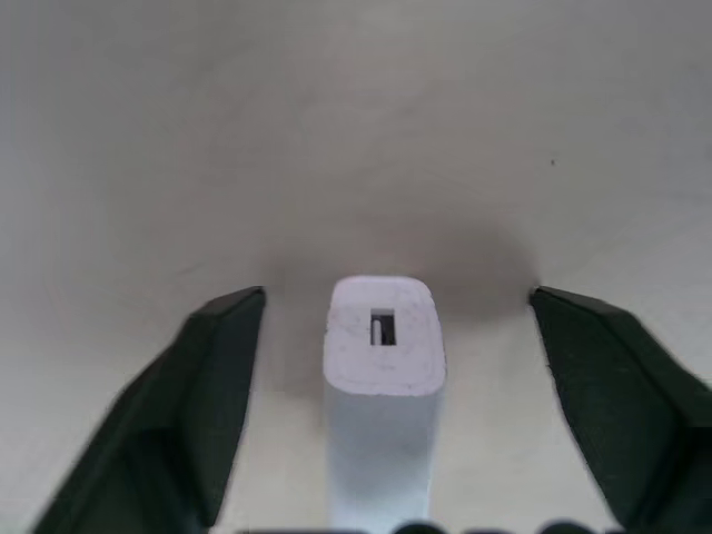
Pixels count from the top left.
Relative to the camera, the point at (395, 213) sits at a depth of 9 centimeters.
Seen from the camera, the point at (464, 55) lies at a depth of 8 centimeters.
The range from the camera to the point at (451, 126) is 8 centimeters.
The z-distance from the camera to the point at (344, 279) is 9 centimeters.
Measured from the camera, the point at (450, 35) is 7 centimeters away.
